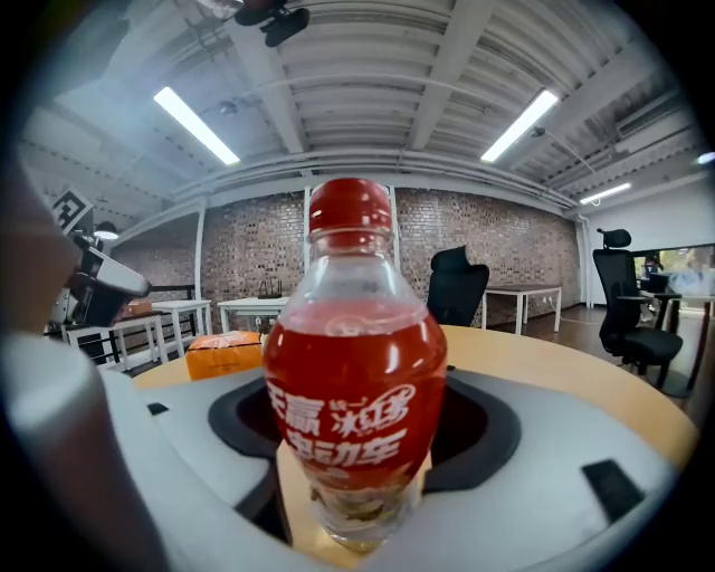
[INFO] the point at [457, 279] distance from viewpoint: 0.93 m
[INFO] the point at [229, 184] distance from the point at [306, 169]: 1.48 m
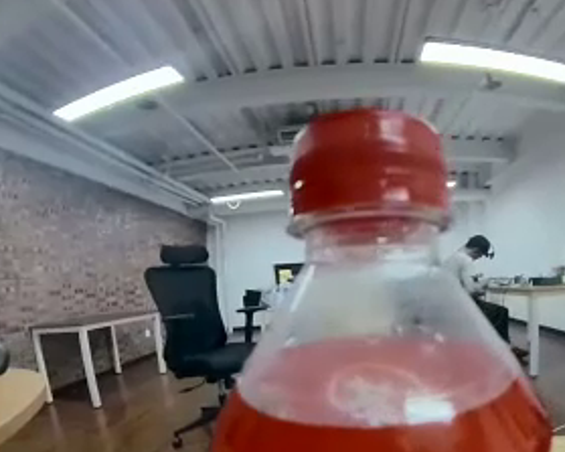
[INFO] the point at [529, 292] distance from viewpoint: 1.79 m
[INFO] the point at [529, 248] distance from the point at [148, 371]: 5.23 m
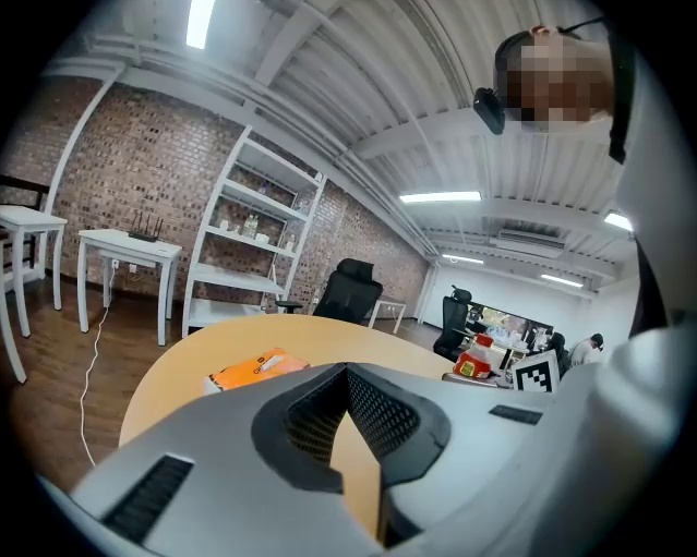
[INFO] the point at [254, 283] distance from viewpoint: 1.55 m
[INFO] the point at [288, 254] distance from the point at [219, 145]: 1.58 m
